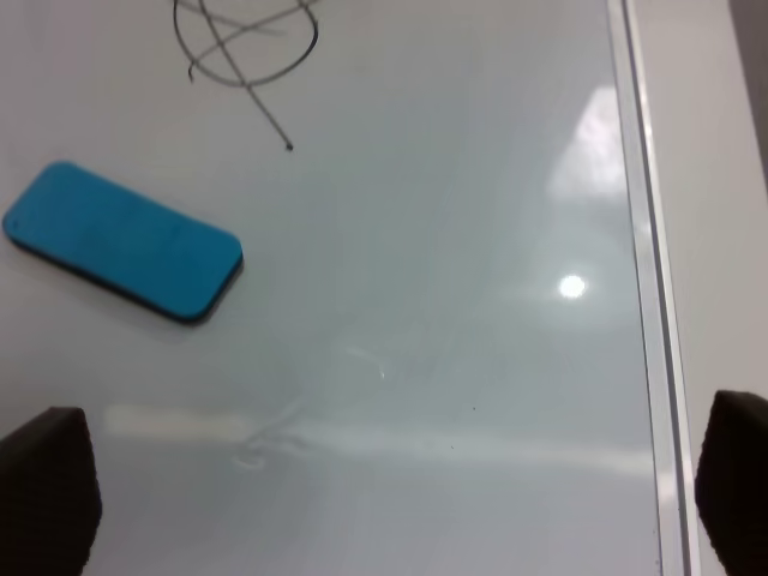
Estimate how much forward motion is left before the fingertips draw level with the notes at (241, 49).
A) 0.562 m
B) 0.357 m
B
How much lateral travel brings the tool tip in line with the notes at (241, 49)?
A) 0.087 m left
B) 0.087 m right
A
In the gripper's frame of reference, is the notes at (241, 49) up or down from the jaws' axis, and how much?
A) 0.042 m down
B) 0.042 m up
B
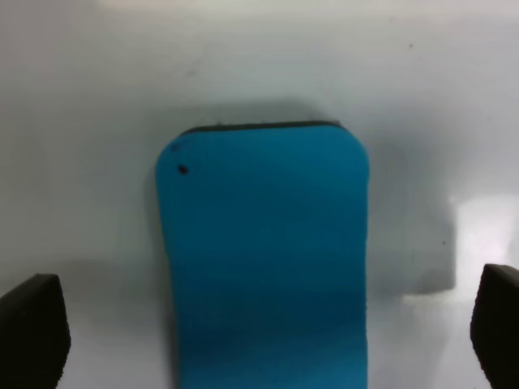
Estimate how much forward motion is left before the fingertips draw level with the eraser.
0.015 m
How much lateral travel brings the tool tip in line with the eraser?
0.003 m left
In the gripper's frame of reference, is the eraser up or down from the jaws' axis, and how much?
0.009 m up
